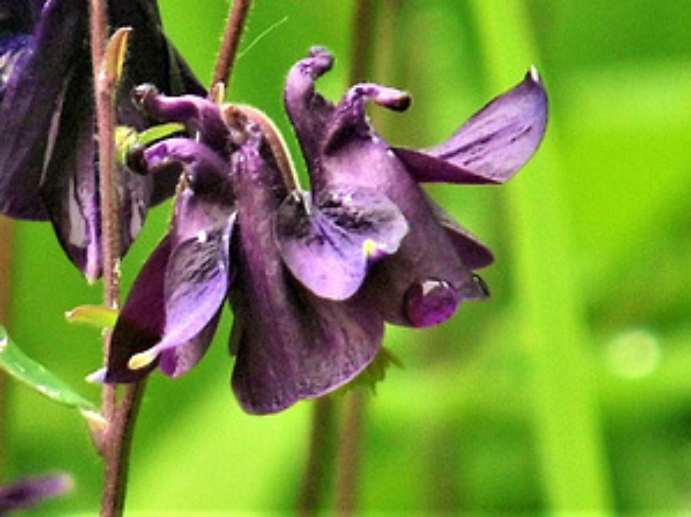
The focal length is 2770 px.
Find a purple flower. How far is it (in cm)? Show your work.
Pixel: (310, 238)
Opposite edges: (112, 340), (546, 109)
Apparent span = √((546 - 112)² + (340 - 109)²) = 492 px
Actual span ≈ 4.6 cm
Depth = focal length · actual span / apparent span = 2770 · 4.6 / 492 = 25.9 cm
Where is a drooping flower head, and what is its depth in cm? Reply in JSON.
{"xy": [24, 63], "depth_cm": 27.5}
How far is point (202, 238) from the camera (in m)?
0.259
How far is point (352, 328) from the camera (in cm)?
25.7
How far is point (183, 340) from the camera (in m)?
0.246
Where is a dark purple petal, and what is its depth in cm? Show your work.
Pixel: (285, 308)
Opposite edges: (239, 148), (310, 398)
Apparent span = √((310 - 239)² + (398 - 148)²) = 260 px
Actual span ≈ 2.4 cm
Depth = focal length · actual span / apparent span = 2770 · 2.4 / 260 = 25.6 cm
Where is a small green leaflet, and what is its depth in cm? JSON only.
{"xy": [1, 342], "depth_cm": 26.5}
